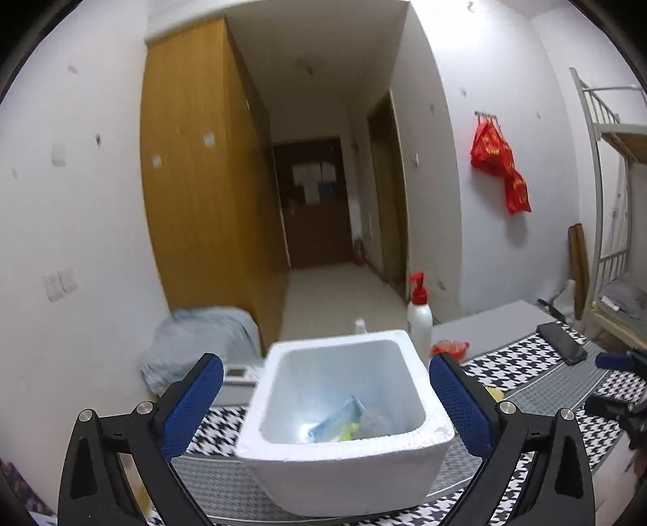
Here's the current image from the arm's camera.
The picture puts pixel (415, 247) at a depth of 2.00 m.
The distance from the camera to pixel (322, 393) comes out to 0.32 m.
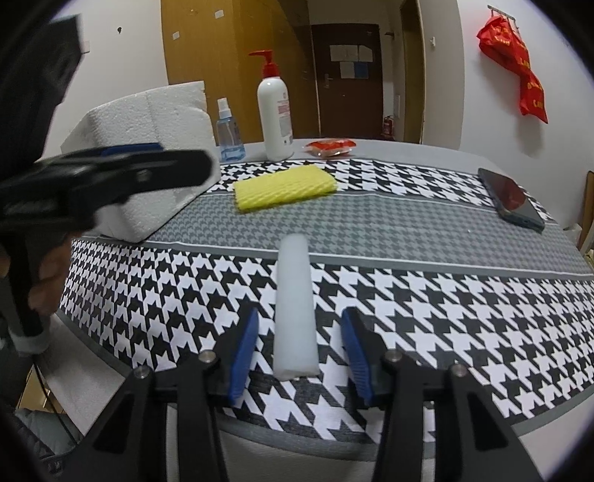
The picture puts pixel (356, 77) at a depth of 2.85 m.
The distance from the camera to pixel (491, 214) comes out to 0.20 m.
